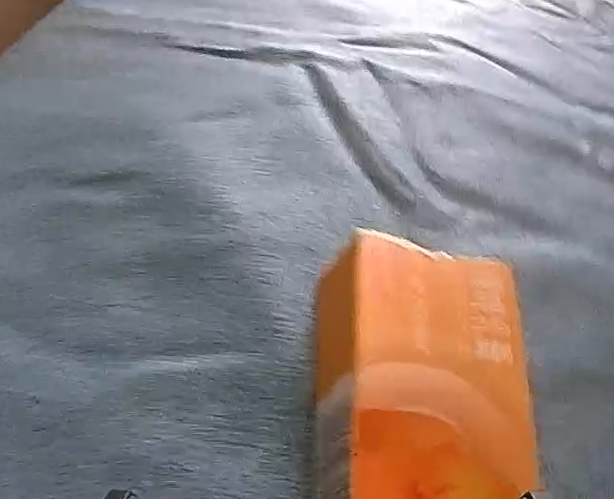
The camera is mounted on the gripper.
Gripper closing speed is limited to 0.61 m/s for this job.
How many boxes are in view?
Just one
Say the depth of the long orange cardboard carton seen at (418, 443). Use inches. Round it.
5
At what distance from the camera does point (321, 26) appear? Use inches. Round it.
12
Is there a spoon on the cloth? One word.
No
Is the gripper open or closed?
It's open
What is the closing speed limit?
The closing speed limit is 0.61 m/s.
